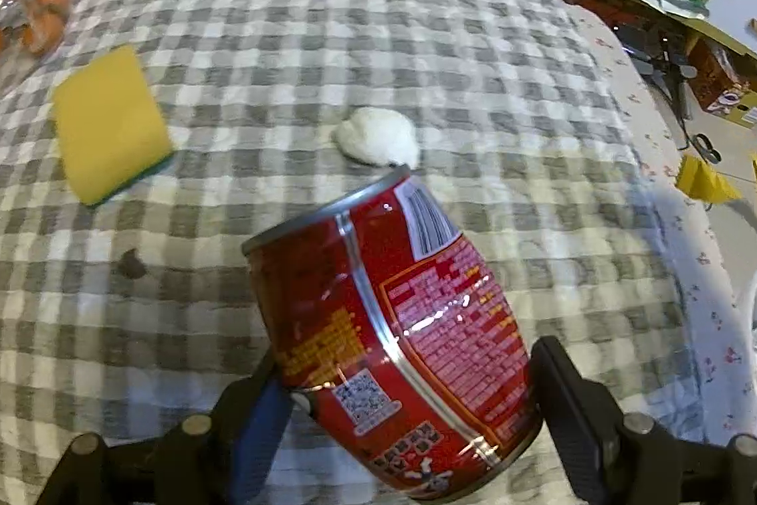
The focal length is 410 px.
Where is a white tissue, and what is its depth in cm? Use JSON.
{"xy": [378, 137], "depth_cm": 20.3}
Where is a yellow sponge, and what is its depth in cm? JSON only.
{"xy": [106, 116], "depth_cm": 15.9}
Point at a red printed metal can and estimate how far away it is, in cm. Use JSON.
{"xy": [392, 327], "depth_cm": 8.3}
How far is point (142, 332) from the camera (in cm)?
15.3
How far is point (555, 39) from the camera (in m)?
0.301
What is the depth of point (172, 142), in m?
0.177
